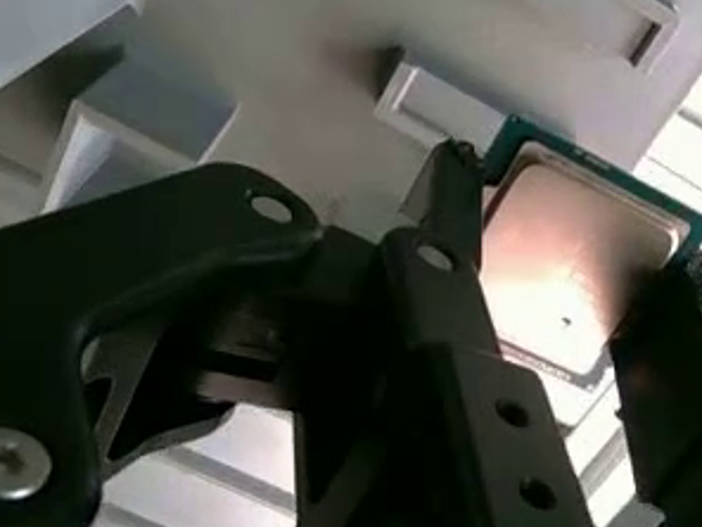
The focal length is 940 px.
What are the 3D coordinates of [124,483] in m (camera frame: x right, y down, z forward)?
(-0.083, 0.082, 0.359)

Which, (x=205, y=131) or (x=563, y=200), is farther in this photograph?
(x=205, y=131)

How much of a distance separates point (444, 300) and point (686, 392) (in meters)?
0.047

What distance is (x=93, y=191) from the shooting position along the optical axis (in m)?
0.276

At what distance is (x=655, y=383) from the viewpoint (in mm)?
139

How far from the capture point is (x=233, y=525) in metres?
0.363

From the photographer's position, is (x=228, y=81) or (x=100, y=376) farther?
(x=228, y=81)

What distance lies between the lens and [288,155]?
0.929 ft

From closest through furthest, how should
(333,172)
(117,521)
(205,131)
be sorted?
(205,131), (333,172), (117,521)

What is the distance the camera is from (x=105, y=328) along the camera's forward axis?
88 mm

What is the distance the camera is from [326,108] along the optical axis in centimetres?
27.5

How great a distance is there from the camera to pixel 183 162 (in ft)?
0.804

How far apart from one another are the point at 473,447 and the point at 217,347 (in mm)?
38

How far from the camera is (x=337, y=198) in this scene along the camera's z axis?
0.940ft

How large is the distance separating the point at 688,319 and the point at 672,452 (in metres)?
0.023

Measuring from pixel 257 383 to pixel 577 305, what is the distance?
0.062 meters

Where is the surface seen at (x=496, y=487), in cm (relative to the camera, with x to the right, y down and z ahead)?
(1.2, 1.9, 7.7)

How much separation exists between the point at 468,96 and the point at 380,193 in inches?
1.69

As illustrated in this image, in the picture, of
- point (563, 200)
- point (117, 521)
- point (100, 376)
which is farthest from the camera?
point (117, 521)

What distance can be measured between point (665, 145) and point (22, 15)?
0.175 meters

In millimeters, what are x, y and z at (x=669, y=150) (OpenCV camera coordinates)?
(95, -34, 273)

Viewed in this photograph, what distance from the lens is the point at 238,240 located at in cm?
10.4

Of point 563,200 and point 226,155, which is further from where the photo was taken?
point 226,155
